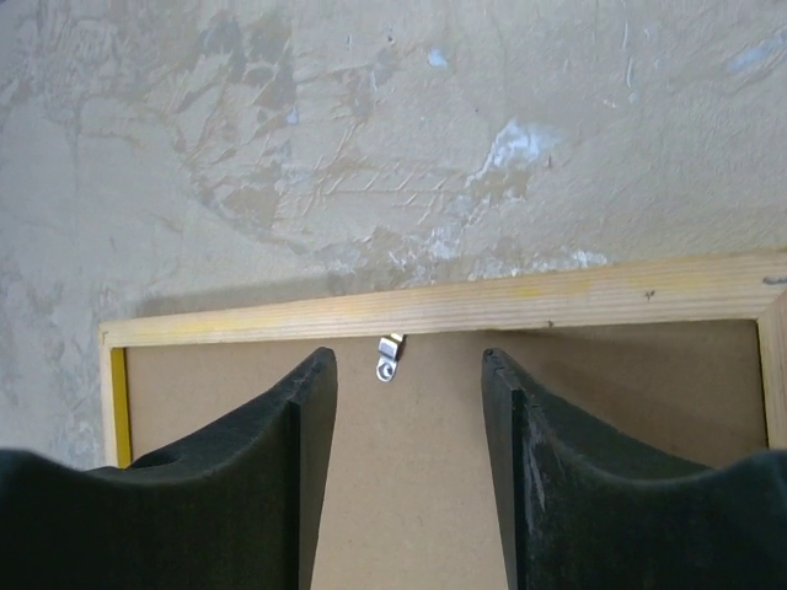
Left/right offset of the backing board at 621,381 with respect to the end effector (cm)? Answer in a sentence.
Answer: Seen from the wrist camera, the backing board at 621,381 is offset from the fingertips by 6.0 cm right.
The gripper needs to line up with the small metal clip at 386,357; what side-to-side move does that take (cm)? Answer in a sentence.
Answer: The side offset from the fingertips to the small metal clip at 386,357 works out to 0.9 cm left.
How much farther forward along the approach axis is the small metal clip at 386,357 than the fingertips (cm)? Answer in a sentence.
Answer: Counting only the direction the gripper points, the small metal clip at 386,357 is ahead of the jaw tips by 2.8 cm.
